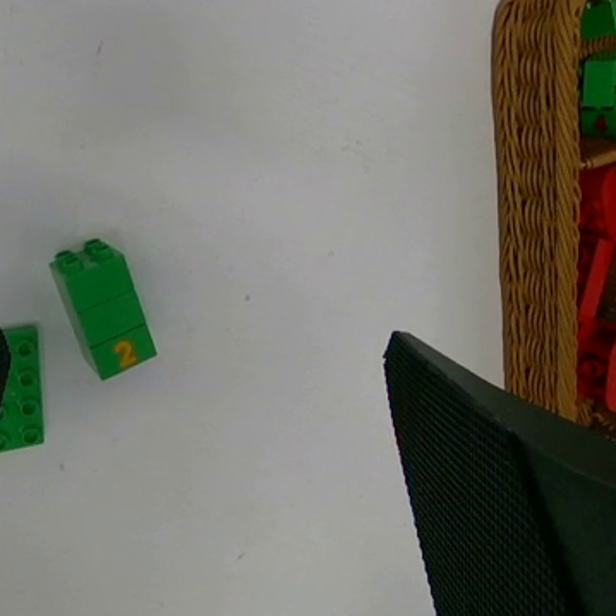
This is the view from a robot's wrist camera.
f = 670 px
- Hooking the small green brick located at <613, 122> and towing it leftward across the picture would take it which way, toward the centre or away from the centre?
= toward the centre
- Sharing only one half of the picture, right or left, which half would mostly leave out the small green lego located at <19, 428>?
= right
- Which way should the camera pan to push the small green brick located at <613, 122> out of the frame as quickly as possible: left or right?
= left
- If the image were rotated by four quarter turns, would the small green lego located at <19, 428> sit on the left or right?
= left
